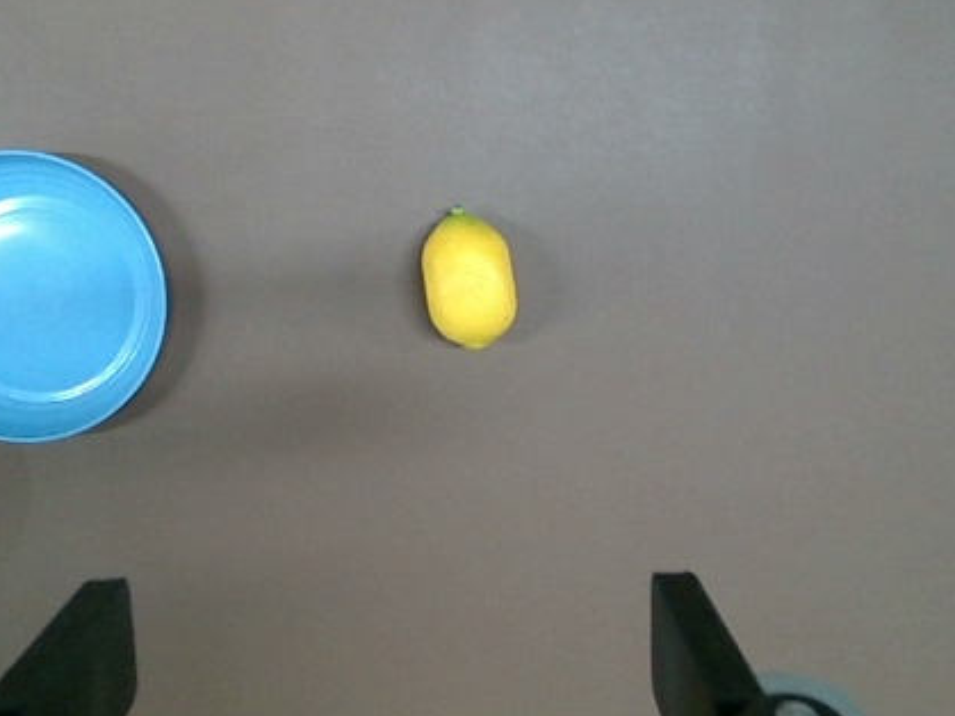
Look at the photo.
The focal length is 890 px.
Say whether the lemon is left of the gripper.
No.
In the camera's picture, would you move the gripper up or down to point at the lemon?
up
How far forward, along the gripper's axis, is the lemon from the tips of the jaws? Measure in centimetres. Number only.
39.8
